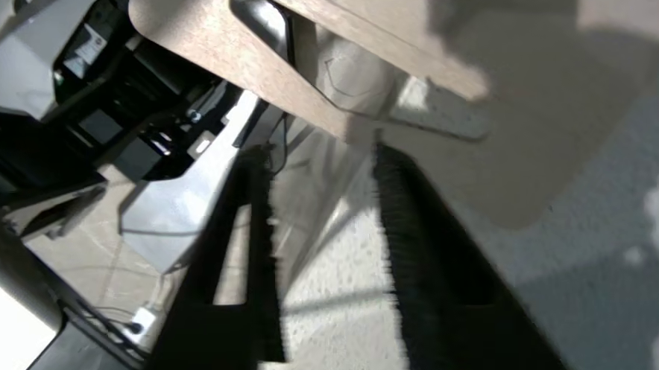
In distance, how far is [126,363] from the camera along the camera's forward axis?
295 mm

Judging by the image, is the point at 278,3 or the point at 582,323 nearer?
the point at 278,3

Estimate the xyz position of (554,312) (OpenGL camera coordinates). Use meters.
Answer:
(0.130, -0.075, -0.300)

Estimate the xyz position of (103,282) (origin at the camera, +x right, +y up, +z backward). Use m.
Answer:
(-0.705, -0.304, -1.417)

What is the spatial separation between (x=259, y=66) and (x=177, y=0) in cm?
5.3

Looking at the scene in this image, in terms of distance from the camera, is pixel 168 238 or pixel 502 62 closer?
pixel 502 62

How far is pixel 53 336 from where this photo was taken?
27.7 centimetres

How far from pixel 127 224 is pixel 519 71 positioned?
0.962 metres

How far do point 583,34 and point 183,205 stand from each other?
2.873 feet

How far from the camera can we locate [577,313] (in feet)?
0.983

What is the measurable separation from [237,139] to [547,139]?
2.370ft

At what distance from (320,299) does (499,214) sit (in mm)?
116

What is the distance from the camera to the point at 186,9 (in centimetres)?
23.7

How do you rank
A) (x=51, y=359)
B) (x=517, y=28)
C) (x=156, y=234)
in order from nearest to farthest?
(x=517, y=28)
(x=51, y=359)
(x=156, y=234)

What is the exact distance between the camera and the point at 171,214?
1002 millimetres

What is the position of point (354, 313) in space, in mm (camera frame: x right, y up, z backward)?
(13, -81, -306)

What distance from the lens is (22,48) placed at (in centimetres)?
88.6

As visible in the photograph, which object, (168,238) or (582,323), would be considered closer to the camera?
(582,323)

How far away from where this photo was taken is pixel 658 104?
24.9cm

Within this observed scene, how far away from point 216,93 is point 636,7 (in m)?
0.852

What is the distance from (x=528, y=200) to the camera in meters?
0.269

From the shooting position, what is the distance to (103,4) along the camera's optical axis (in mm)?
845

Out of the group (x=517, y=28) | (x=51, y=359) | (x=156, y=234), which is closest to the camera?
(x=517, y=28)
